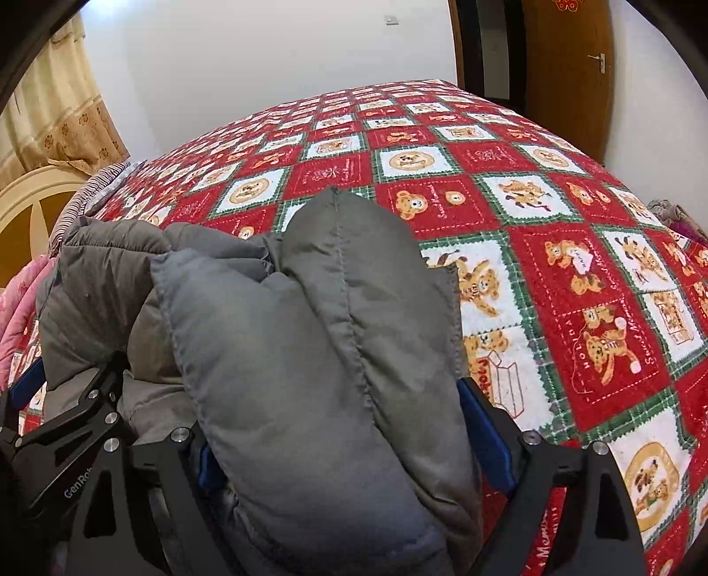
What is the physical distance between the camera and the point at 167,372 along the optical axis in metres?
0.103

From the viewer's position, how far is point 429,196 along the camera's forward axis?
0.218 m

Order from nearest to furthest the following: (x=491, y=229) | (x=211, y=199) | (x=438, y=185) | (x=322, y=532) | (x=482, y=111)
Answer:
(x=322, y=532), (x=491, y=229), (x=438, y=185), (x=211, y=199), (x=482, y=111)

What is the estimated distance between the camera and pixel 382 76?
54.84 inches

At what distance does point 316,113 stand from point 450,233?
585 millimetres

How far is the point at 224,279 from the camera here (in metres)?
0.082

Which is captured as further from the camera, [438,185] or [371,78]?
[371,78]

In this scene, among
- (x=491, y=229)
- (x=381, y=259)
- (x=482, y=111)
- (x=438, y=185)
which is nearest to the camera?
(x=381, y=259)

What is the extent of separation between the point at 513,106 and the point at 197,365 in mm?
4017

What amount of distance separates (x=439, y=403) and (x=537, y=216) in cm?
18.8

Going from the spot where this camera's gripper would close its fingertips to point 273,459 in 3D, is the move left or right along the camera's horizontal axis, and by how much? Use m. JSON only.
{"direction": "left", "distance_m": 0.022}

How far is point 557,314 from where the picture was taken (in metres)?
0.127

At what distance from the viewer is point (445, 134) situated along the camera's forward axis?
31.1 centimetres

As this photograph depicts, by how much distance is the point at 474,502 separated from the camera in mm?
69

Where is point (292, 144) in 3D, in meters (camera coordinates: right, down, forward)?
(-0.105, -0.261, 0.379)

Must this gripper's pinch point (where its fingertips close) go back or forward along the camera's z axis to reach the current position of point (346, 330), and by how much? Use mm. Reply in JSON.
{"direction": "back", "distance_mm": 43}

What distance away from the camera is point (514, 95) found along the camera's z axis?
2324 millimetres

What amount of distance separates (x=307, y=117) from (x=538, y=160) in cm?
53.5

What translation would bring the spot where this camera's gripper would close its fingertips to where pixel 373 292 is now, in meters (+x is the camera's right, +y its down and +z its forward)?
(0.004, -0.041, -0.037)

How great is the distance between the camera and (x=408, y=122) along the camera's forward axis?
1.225 feet

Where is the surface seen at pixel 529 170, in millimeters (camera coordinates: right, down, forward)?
(188, -147, 227)

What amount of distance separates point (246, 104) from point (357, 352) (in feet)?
7.107

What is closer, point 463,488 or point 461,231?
point 463,488

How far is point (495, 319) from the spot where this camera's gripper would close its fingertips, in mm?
80

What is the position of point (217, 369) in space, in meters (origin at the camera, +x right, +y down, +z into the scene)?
(-0.039, 0.018, 0.068)

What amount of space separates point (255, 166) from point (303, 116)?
35.1 centimetres

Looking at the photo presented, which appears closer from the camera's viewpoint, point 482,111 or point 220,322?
point 220,322
